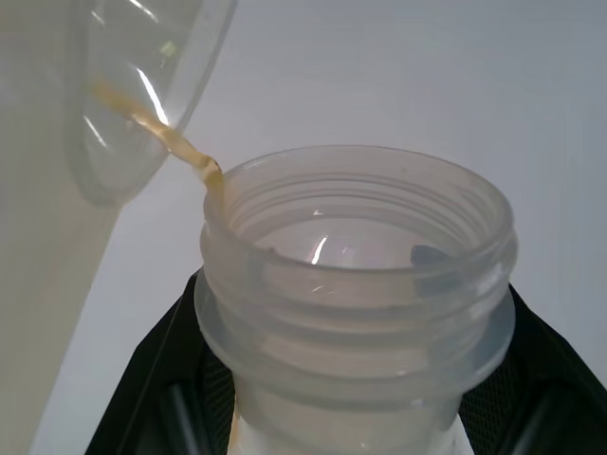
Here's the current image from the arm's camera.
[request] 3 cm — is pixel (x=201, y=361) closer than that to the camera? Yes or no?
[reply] no
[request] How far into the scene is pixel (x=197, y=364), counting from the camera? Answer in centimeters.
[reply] 6
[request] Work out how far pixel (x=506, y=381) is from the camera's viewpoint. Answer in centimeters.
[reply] 7
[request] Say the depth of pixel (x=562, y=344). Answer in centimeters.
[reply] 7
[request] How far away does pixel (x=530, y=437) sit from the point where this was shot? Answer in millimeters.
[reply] 63
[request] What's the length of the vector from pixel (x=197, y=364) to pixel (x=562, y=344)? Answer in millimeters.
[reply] 66
